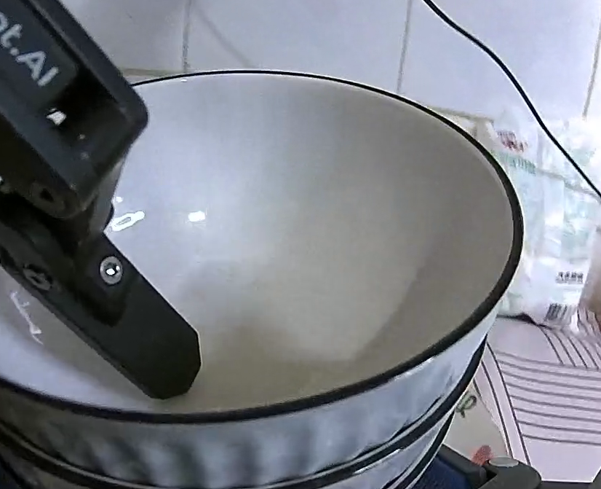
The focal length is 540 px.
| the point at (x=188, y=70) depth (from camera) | 0.376 meters |
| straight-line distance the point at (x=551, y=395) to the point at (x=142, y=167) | 0.278 meters |
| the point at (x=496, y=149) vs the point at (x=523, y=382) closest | the point at (x=523, y=382) |
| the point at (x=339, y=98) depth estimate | 0.141 meters |
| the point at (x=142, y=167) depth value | 0.143 meters |
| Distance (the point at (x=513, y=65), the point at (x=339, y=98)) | 0.283 meters |
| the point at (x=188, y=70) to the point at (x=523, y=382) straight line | 0.309 meters |
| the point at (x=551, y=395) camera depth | 0.302 meters |
